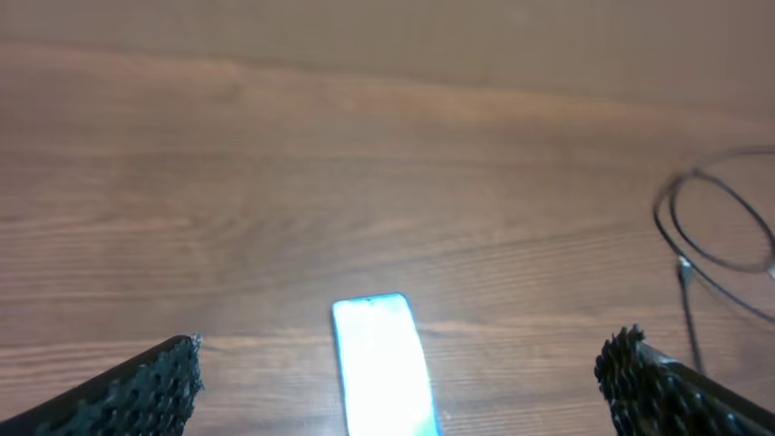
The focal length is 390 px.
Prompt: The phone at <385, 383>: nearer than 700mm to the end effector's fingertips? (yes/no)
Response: Yes.

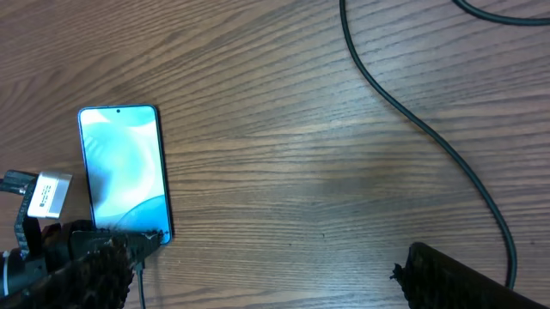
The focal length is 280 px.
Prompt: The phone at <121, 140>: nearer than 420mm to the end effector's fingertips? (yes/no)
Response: Yes.

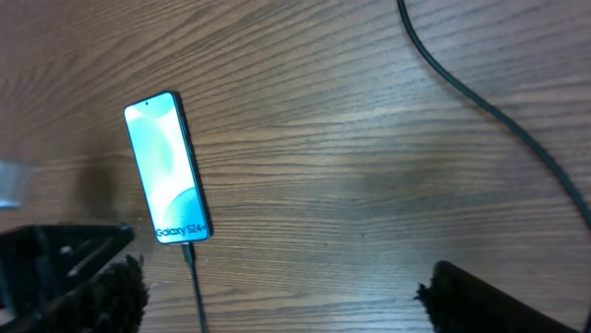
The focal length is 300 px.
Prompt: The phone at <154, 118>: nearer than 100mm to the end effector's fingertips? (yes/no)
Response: No.

